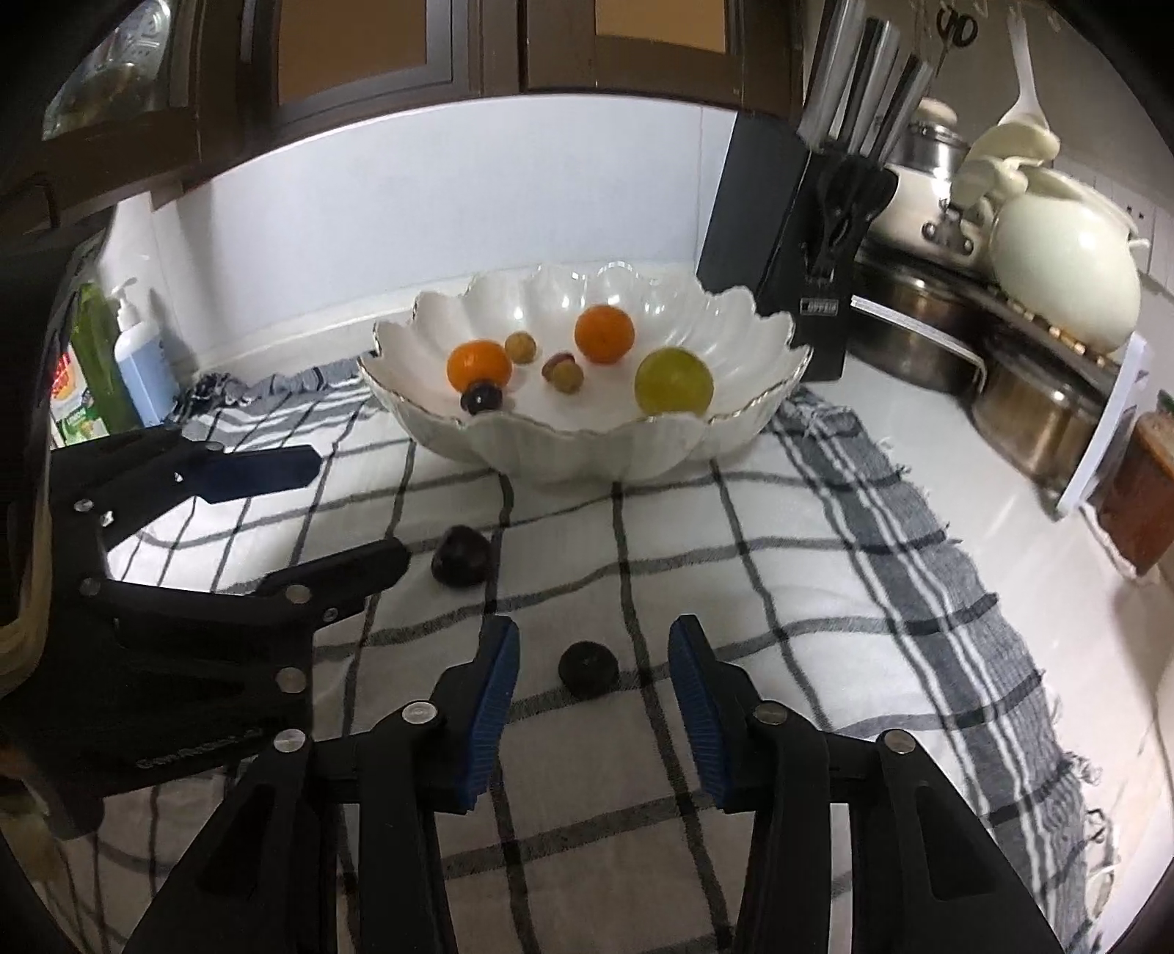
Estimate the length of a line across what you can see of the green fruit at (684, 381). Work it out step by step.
Actual span ≈ 4.7 cm
Edges: (635, 381), (713, 381)
Apparent span = 713 - 635 = 78 px
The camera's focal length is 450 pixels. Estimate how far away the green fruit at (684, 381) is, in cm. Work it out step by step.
Depth = focal length * actual span / apparent span = 450 * 4.7 / 78 = 27.1 cm
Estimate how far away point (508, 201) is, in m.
0.361
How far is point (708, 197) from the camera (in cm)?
39.8
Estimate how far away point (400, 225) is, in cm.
34.6
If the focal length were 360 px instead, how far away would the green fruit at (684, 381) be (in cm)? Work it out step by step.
Depth = focal length * actual span / apparent span = 360 * 4.7 / 78 = 21.7 cm
